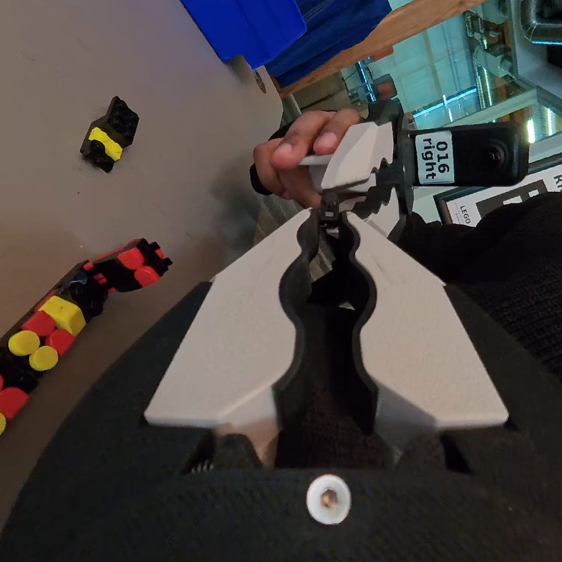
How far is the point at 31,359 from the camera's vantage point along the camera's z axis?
0.139 m

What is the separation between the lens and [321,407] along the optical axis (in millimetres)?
217

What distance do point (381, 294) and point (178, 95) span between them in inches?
10.86

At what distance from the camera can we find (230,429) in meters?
0.068

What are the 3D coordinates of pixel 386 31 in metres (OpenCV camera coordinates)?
(0.726, -1.711, 2.299)

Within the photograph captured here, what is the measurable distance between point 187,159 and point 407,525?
0.275 metres

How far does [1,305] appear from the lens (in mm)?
144

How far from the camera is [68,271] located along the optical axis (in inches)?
6.67

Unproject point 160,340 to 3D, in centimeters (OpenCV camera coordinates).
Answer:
(-2.4, 1.2, 8.5)

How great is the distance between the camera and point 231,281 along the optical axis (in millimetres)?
99

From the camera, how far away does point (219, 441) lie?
2.67 inches

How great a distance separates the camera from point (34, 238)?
0.529 ft

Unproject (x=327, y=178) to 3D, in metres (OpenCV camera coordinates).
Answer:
(0.022, -0.047, 0.162)

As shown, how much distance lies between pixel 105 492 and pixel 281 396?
29mm

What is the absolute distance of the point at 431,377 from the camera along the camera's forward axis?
7.0cm

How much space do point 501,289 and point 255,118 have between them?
0.347 m

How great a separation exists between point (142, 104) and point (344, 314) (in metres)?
0.220
